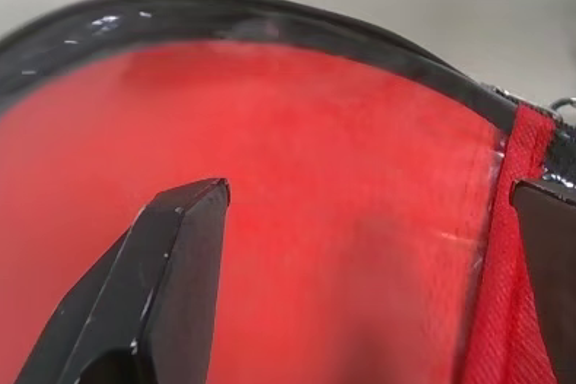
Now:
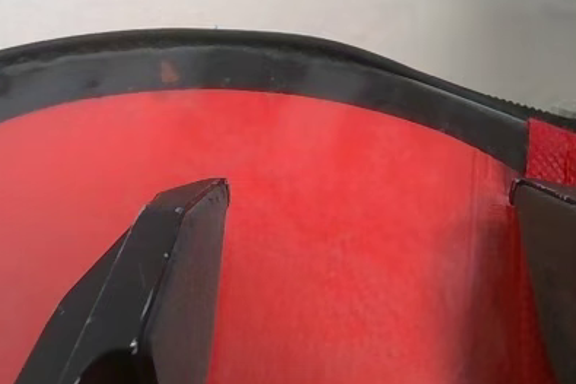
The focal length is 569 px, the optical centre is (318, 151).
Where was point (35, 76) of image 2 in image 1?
[165, 16]
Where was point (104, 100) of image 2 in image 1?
[214, 42]
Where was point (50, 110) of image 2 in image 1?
[175, 43]
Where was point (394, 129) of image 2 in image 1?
[425, 99]
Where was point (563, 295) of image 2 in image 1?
on the gripper
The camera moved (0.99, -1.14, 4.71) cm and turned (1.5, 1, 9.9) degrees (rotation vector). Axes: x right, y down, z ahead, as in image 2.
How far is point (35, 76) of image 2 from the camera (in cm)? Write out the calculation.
In image 1: (165, 16)
Lens distortion: small
Without the rotation = (165, 16) rotated by (-1.5, -1, -9.9) degrees = (135, 60)
Parallax in x = 135 - 35 = 100 px
Pixels from centre = 135 - 318 = -183 px
Depth = (focal length * move right - pixels from centre * move ahead) / parallax = (569 * 0.99 - (-183) * 4.71) / 100 = (563.31 - (-861.93)) / 100 = 1425.24 / 100 = 14.3 cm
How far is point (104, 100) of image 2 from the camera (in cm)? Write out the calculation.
In image 1: (214, 42)
Lens distortion: small
Without the rotation = (214, 42) rotated by (-1.5, -1, -9.9) degrees = (188, 77)
Parallax in x = 188 - 104 = 84 px
Pixels from centre = 188 - 318 = -130 px
Depth = (focal length * move right - pixels from centre * move ahead) / parallax = (569 * 0.99 - (-130) * 4.71) / 84 = (563.31 - (-612.3)) / 84 = 1175.61 / 84 = 14.0 cm
